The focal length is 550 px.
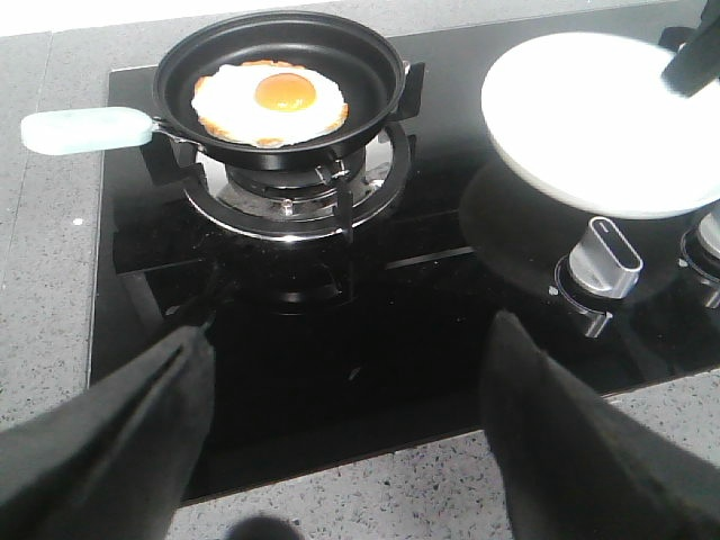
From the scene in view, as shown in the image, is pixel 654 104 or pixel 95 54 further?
pixel 95 54

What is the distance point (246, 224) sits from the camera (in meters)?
0.380

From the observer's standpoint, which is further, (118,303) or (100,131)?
(118,303)

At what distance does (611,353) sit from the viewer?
32.6cm

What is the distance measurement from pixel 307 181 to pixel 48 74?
0.320m

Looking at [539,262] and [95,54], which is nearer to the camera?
[539,262]

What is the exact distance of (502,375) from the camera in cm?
10.3

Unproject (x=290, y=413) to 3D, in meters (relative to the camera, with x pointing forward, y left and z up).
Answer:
(0.300, 0.038, -0.091)

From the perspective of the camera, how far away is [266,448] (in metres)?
0.288

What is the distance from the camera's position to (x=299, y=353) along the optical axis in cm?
32.4

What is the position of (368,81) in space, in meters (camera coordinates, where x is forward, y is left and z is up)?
(0.396, -0.005, 0.117)

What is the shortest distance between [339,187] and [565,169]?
0.490ft

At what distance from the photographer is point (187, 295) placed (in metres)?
0.352

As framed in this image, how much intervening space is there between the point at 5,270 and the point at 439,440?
0.302 m

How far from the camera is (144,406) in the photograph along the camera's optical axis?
8.2 cm

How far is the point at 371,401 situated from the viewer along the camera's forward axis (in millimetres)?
305

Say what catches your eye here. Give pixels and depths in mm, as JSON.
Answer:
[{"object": "black frying pan", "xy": [282, 52], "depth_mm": 423}, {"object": "fried egg", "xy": [270, 99], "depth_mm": 367}, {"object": "pale blue handle", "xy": [84, 128], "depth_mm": 287}]

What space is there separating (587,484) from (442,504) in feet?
0.720
